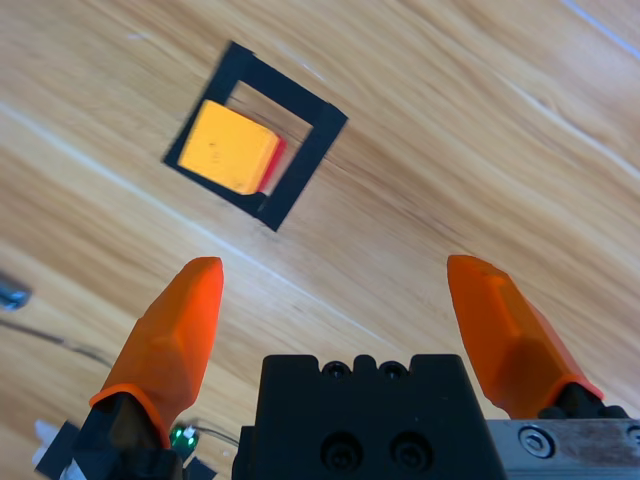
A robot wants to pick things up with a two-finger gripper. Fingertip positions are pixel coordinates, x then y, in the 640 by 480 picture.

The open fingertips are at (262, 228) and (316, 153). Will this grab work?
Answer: No

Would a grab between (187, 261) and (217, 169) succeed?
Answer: No

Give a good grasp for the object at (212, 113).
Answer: [[189, 129], [281, 174]]

